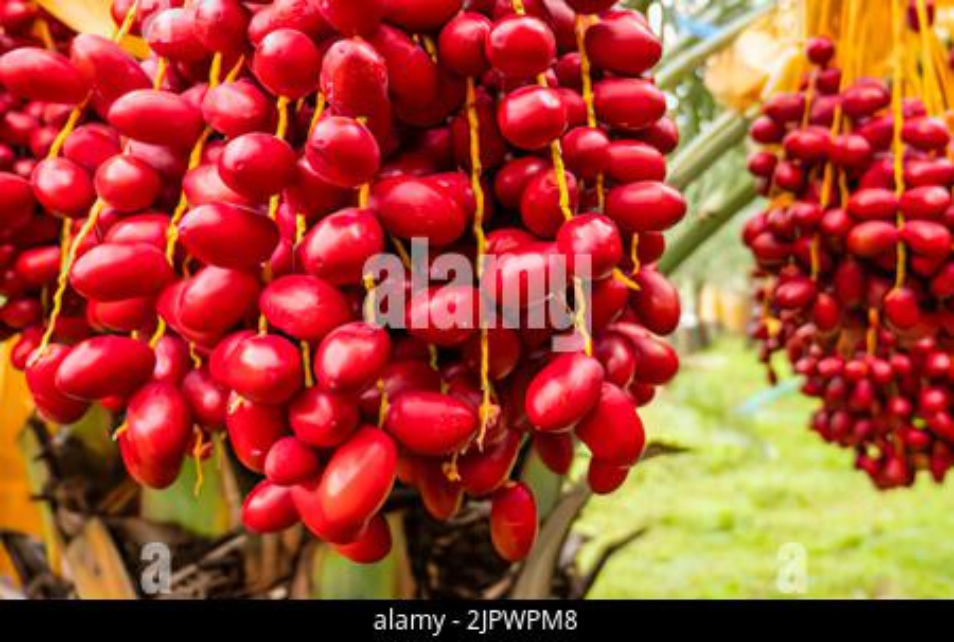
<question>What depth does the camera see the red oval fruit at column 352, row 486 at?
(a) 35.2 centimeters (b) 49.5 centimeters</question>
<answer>(b)</answer>
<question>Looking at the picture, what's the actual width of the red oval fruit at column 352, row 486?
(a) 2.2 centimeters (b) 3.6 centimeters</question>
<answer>(a)</answer>
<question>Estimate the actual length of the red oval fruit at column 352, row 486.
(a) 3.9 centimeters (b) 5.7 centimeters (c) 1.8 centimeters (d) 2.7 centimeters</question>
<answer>(a)</answer>
